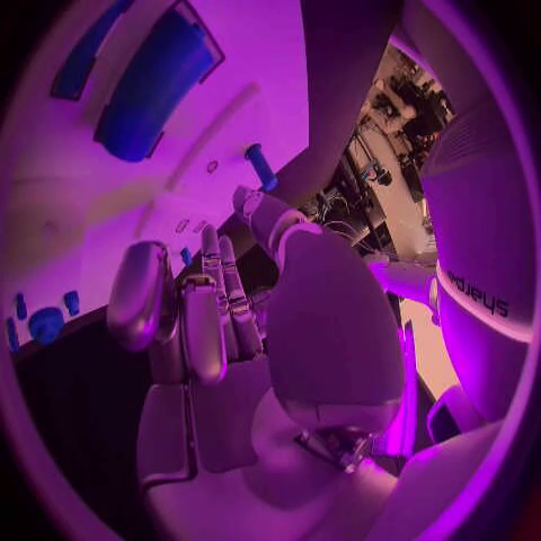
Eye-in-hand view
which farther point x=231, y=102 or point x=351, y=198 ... point x=351, y=198
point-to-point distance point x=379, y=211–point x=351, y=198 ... 0.895 meters
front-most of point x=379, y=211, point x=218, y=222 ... point x=218, y=222
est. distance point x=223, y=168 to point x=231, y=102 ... 0.063 meters
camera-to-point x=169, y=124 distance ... 0.073 meters
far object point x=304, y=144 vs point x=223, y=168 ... point x=304, y=144
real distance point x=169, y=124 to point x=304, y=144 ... 0.206 meters
